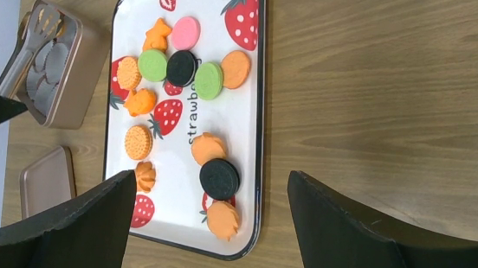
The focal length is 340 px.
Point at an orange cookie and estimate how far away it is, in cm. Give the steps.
Pixel: (138, 142)
Edges: (138, 125), (138, 159)
Apparent span = 159 - 125 = 34 px
Actual span ≈ 4.6 cm
Distance = focal length × actual span / apparent span = 340 × 4.6 / 34 = 46.0 cm
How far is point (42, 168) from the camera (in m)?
0.650
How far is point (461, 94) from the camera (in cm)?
25.7
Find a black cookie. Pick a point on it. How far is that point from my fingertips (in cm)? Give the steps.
Where the fingertips would meet: pixel (209, 163), depth ≈ 14.9 cm
Black cookie: pixel (219, 176), depth ≈ 36.3 cm
Ahead = object depth - fingertip depth = 36.3 - 14.9 = 21.4 cm
Right of the fingertips ≈ 0.9 cm
Down from the fingertips ≈ 3.9 cm
Distance = √(ahead² + right² + down²) = √(21.4² + 0.9² + 3.9²) = 21.8 cm
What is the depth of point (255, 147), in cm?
34.8
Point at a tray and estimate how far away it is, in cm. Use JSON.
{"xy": [235, 116], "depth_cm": 38.0}
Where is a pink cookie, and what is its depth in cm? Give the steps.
Pixel: (186, 31)
Edges: (185, 17), (185, 49)
Apparent span = 49 - 17 = 32 px
Actual span ≈ 4.2 cm
Distance = focal length × actual span / apparent span = 340 × 4.2 / 32 = 44.6 cm
